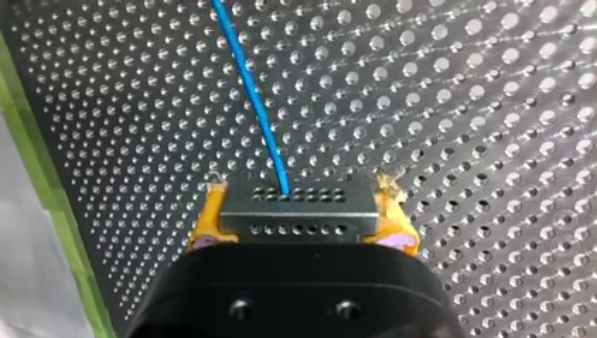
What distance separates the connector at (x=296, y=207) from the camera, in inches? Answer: Estimated at 4.6 inches.
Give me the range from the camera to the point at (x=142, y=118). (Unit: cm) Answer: It's about 39.6 centimetres away.
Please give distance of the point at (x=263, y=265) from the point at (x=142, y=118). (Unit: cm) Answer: Just about 34.8 centimetres.
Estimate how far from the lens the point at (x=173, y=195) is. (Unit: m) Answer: Its depth is about 0.417 metres.
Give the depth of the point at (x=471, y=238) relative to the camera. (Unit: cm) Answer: Depth: 31.3 centimetres.
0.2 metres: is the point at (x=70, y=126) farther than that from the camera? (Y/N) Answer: Y
